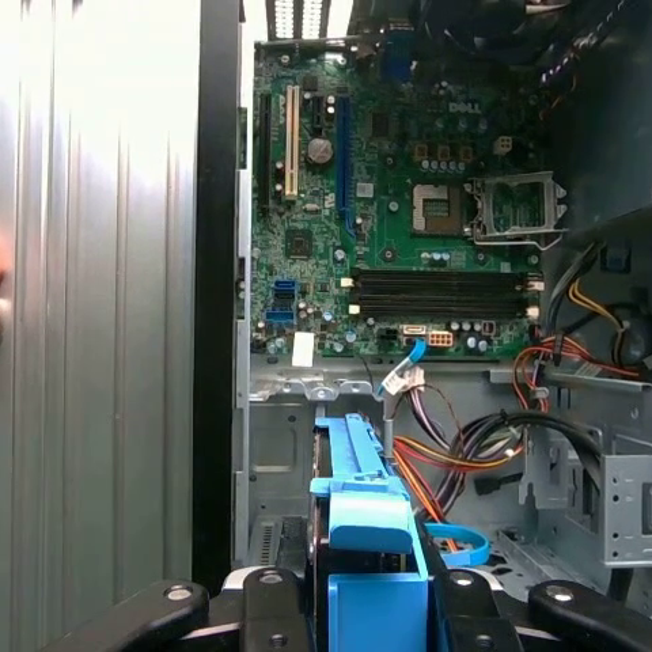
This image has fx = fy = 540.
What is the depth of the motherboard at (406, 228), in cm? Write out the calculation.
Physical span ≈ 22.4 cm
Edge pixels: (403, 349), (410, 70)
Span in pixels = √((410 − 403)² + (349 − 70)²) = 279 px
Depth = focal length × physical span / span in pixels = 540 × 22.4 / 279 = 43.4 cm
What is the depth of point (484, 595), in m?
0.105
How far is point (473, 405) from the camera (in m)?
0.441
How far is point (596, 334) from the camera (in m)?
0.444
